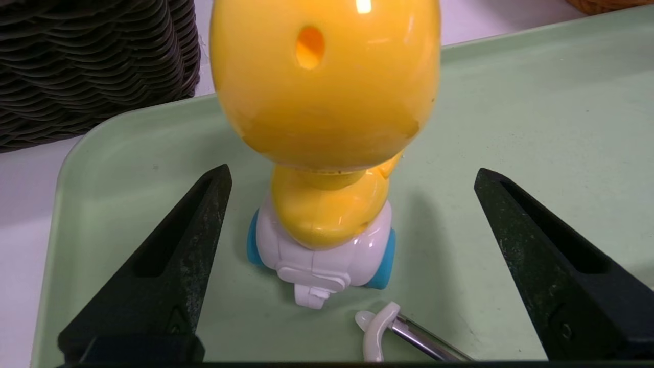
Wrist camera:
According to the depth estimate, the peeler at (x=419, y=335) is five inches from the camera.
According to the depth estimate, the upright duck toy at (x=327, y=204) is four inches from the camera.
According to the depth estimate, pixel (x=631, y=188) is six inches from the camera.
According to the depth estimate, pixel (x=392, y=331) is five inches from the camera.
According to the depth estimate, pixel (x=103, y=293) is three inches from the camera.
